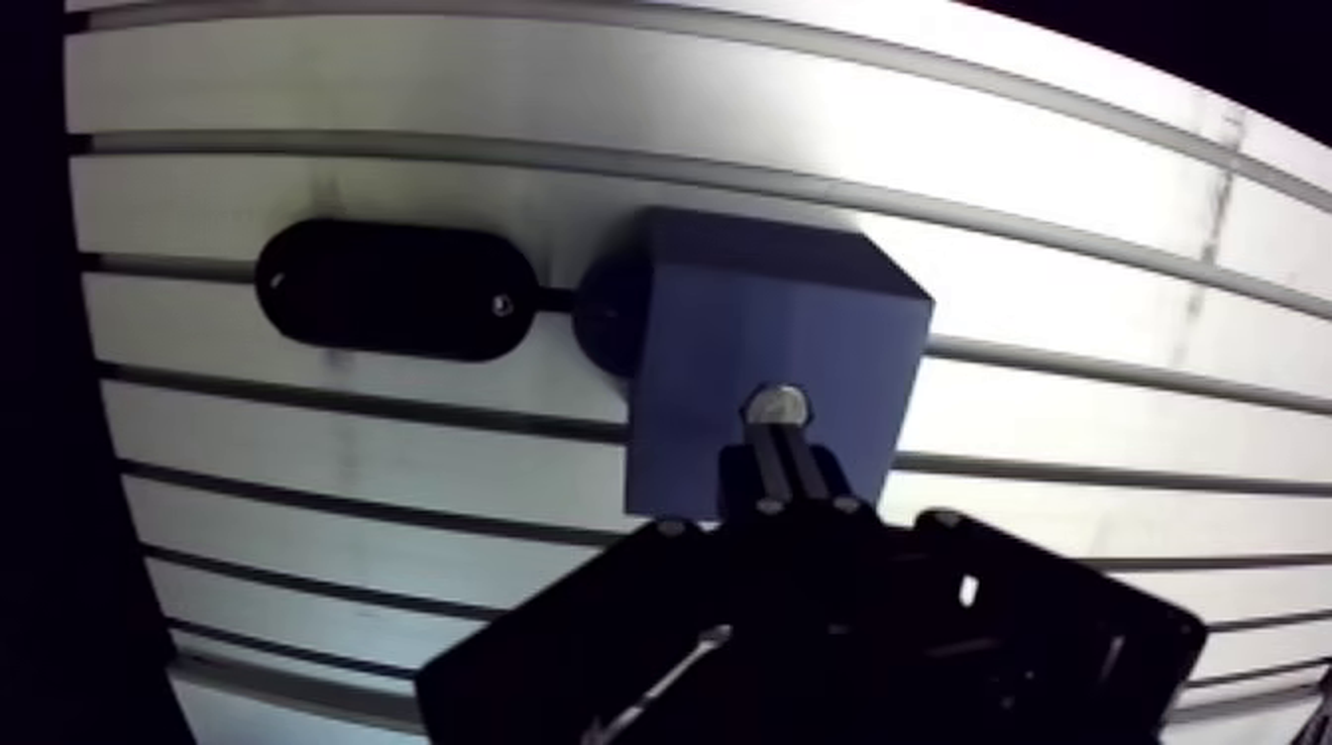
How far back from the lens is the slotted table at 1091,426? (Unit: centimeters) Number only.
28.1
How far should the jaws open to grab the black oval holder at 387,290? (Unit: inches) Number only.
1.8
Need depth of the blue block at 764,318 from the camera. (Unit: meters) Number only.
0.190
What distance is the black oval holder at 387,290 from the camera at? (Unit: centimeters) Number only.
24.7
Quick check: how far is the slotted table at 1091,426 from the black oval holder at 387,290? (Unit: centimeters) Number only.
28.4
